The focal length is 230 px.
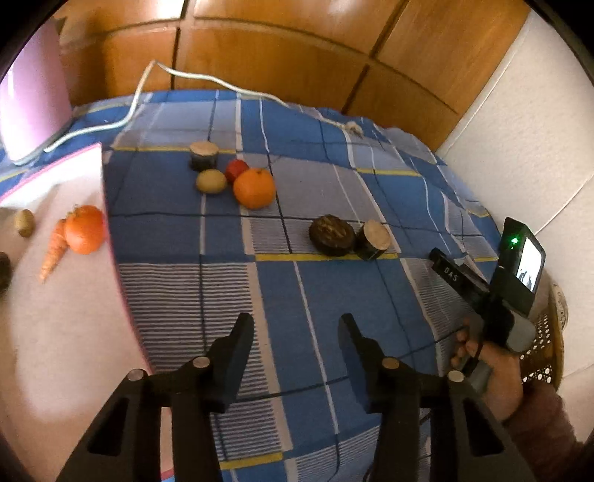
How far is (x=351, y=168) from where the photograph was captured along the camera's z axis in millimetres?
325

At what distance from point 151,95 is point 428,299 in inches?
21.91

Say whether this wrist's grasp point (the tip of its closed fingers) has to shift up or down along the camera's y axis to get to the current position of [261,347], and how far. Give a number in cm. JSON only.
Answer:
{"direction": "down", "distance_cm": 2.8}

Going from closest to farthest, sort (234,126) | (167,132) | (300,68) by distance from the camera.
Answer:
(167,132) < (234,126) < (300,68)

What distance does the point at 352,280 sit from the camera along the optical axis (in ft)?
0.695

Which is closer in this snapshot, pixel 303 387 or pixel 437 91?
pixel 303 387

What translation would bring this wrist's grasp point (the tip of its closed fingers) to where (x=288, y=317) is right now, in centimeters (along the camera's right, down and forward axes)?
(-0.5, 1.1, 4.1)

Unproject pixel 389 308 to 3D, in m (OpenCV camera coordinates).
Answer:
(0.093, 0.049, 0.207)

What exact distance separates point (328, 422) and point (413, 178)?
0.371 metres

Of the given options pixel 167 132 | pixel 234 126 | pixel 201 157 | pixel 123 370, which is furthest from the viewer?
pixel 234 126

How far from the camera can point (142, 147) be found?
21.4cm

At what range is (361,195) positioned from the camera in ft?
0.961

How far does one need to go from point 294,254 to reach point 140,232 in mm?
142

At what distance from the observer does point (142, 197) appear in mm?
183

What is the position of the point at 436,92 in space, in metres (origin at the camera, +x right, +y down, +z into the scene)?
(0.387, -0.455, 0.404)

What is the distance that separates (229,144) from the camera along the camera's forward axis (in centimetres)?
26.4

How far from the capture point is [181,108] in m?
0.280

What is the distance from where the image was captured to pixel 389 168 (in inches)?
13.18

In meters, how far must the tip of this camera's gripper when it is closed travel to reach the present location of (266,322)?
0.041

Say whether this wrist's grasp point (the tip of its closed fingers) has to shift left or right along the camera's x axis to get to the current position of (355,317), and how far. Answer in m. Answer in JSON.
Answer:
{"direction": "right", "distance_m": 0.053}

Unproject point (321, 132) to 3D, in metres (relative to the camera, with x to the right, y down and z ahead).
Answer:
(0.043, -0.201, 0.324)

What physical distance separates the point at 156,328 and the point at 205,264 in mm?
65

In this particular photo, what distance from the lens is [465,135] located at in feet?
1.625

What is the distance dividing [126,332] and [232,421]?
0.307ft

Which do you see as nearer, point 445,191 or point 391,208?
point 391,208

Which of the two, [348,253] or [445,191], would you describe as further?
[445,191]

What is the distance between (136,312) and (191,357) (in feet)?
0.172
